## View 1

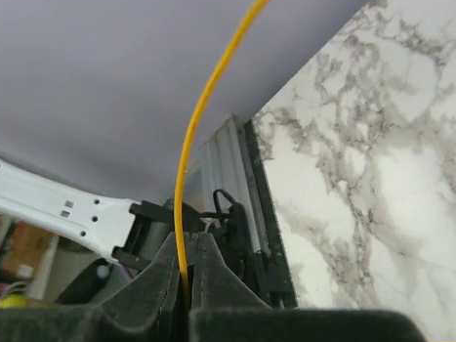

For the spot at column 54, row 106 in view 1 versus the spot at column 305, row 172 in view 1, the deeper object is the spot at column 54, row 106 in view 1.
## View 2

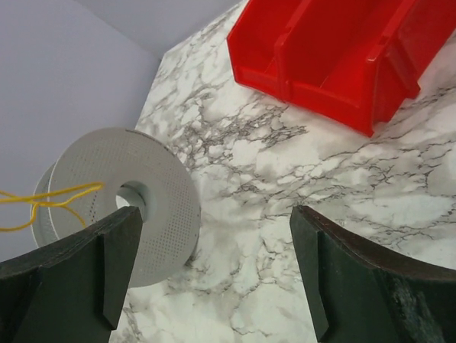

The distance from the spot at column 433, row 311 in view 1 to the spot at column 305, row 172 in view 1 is 21.1 centimetres.
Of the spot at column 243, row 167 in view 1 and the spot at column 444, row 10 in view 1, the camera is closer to the spot at column 444, row 10 in view 1.
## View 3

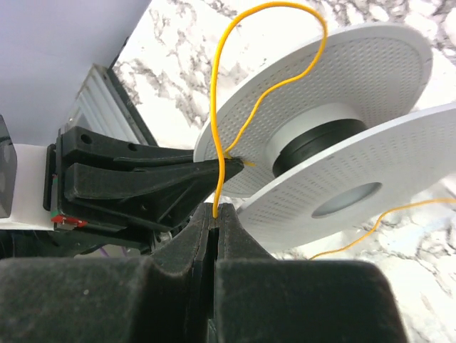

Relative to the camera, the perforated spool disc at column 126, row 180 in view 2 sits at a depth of 36.9 centimetres.
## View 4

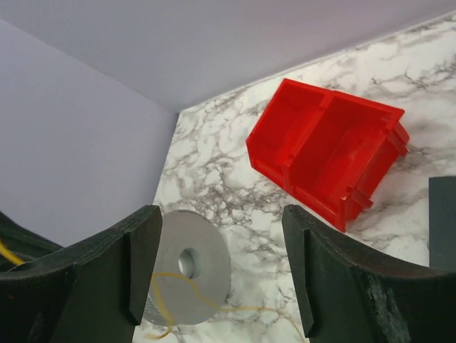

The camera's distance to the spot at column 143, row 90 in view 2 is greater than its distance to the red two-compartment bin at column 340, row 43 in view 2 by 52.2 centimetres.
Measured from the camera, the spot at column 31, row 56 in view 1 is 55.3 centimetres away.
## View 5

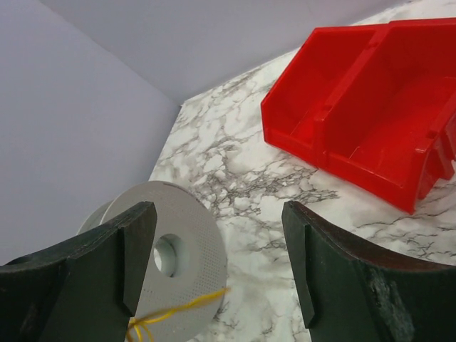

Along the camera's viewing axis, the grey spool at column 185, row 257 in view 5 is 38.0 centimetres out.
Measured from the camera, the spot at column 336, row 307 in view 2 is 9.1 centimetres away.
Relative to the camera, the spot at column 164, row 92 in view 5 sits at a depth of 87.6 centimetres.
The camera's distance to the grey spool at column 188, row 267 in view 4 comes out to 52.5 centimetres.
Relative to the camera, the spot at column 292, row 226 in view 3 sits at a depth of 18.8 centimetres.
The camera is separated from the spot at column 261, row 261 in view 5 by 38.0 centimetres.
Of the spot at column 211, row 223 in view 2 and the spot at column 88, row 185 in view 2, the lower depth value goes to the spot at column 88, row 185 in view 2.
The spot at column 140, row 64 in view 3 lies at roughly 49.6 centimetres from the camera.
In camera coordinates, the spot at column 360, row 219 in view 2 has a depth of 26.3 centimetres.
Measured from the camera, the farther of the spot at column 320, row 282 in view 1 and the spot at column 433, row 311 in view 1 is the spot at column 320, row 282 in view 1.
